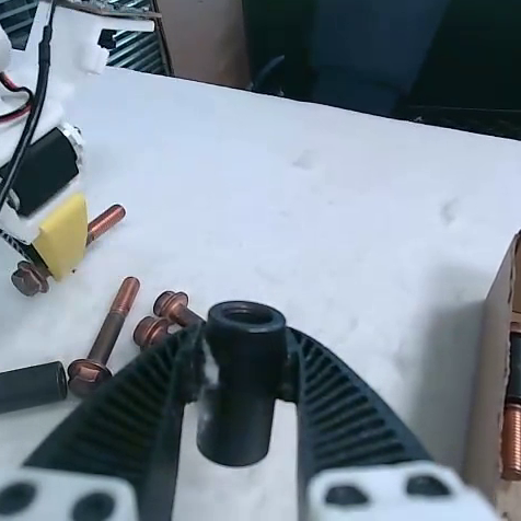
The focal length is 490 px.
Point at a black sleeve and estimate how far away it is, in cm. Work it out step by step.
Position in the image: (239, 379)
Opposite edges: (204, 381), (281, 387)
Size in pixels = sqrt((281 - 204)^2 + (387 - 381)^2) = 77 px
Physical size ≈ 2.0 cm
Distance = focal length * physical size / size in pixels = 490 * 2.0 / 77 = 12.7 cm
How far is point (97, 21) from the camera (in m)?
0.209
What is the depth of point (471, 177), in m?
0.364
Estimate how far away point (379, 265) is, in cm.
29.3
